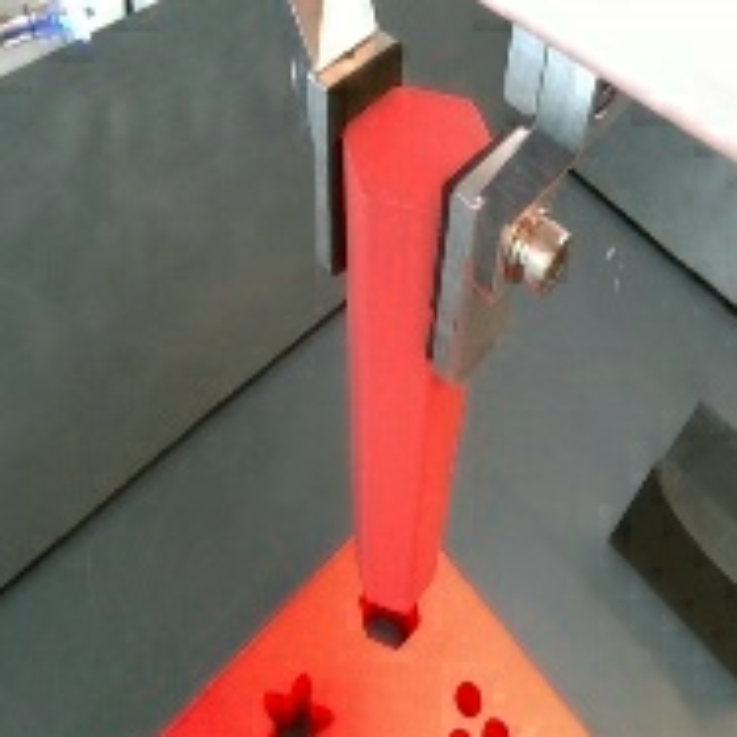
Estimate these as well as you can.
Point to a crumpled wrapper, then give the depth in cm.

This image doesn't seem to have a crumpled wrapper in it.

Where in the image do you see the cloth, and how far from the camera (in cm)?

The camera can't see the cloth from here.

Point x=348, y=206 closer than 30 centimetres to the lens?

Yes.

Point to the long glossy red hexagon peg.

x=400, y=340

